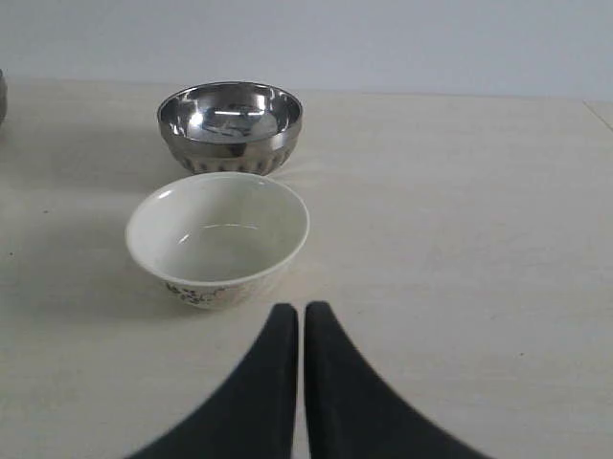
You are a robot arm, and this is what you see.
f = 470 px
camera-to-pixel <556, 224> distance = 17 inches.
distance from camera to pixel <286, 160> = 20 inches.
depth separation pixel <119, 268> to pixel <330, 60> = 11 inches.
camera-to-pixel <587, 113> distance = 25 inches.
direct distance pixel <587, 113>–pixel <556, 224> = 11 inches.
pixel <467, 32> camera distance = 24 inches.
